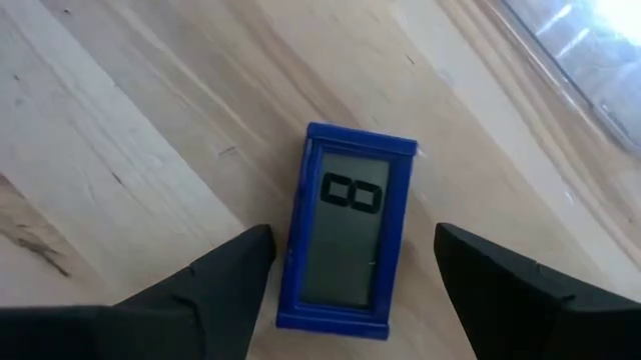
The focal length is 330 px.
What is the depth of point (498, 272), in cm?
7.4
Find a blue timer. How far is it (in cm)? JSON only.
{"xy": [345, 240], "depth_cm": 9.5}
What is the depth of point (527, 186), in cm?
11.1
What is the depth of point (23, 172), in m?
0.092
